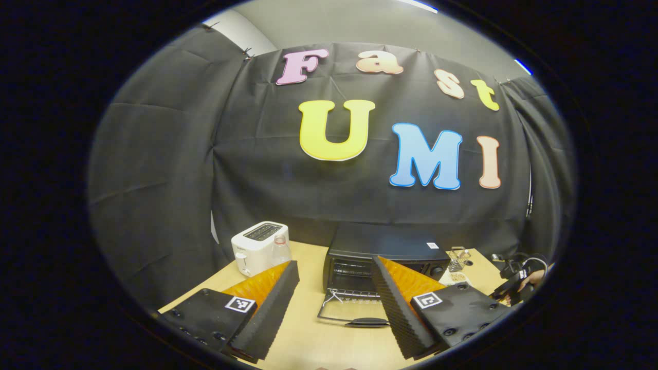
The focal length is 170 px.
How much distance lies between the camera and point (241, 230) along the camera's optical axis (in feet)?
2.66

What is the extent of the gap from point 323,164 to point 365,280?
54.6 cm

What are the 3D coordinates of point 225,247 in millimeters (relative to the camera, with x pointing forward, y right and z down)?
(819, -649, 422)

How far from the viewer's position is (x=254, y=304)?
2.44 inches

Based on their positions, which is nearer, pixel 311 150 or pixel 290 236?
pixel 311 150

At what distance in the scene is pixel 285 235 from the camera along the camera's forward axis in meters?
0.59

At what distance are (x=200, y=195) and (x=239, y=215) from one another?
10.11 inches

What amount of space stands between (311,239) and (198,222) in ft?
2.05

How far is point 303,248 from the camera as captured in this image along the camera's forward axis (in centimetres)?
72.5

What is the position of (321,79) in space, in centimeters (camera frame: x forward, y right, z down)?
(66.8, -4.3, -63.2)

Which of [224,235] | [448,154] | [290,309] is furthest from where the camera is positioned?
[224,235]

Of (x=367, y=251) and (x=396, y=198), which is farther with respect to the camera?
(x=396, y=198)

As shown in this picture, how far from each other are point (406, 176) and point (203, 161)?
3.313ft

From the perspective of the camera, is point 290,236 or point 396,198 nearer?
point 396,198

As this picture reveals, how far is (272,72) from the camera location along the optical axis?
2.276 ft

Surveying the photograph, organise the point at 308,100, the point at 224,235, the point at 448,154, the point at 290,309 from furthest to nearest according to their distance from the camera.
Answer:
the point at 224,235, the point at 308,100, the point at 448,154, the point at 290,309

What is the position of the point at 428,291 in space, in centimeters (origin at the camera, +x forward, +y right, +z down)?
(7.1, 6.4, 7.5)

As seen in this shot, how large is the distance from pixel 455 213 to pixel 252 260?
883mm

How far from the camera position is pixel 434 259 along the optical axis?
32.7 centimetres

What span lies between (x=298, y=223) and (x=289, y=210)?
84 millimetres

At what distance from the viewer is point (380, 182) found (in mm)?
681

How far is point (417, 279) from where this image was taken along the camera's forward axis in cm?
9.0

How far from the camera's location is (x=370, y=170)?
26.78 inches
